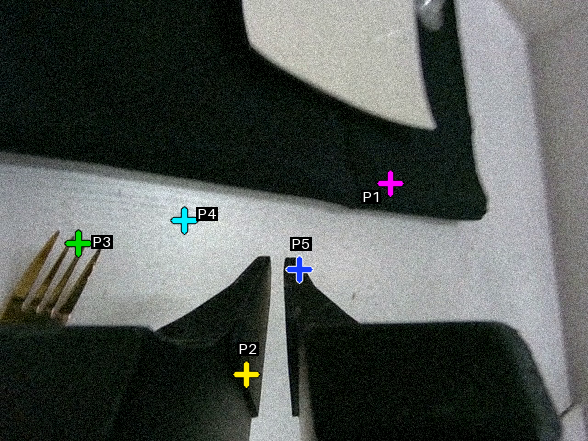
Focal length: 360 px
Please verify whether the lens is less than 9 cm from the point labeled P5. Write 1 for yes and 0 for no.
0
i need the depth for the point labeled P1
31.3 cm.
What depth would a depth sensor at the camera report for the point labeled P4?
20.1 cm.
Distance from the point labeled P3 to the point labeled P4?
5.3 cm.
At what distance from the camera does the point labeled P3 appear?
16.6 cm.
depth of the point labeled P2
8.9 cm.
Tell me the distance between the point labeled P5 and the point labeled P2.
4.5 cm.
